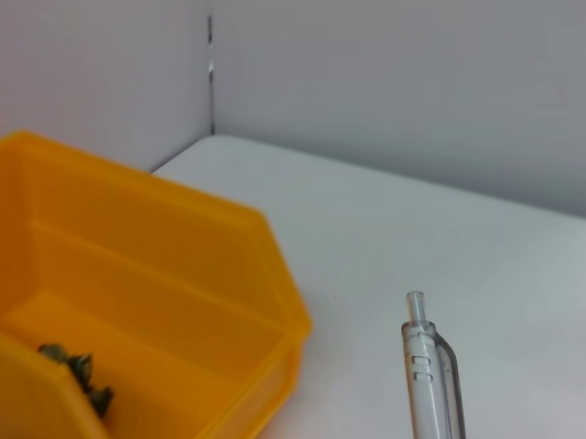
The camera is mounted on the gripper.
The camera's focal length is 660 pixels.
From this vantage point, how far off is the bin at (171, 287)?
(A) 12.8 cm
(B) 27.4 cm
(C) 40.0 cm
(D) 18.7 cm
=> (C) 40.0 cm
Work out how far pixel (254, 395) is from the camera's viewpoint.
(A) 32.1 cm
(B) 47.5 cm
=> (A) 32.1 cm
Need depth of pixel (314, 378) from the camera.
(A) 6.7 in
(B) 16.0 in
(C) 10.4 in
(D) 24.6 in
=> (B) 16.0 in
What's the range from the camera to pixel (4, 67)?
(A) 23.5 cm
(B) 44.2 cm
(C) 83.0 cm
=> (B) 44.2 cm
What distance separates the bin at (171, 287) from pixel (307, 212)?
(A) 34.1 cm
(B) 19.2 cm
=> (B) 19.2 cm
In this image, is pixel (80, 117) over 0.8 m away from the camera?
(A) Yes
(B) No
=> (B) No
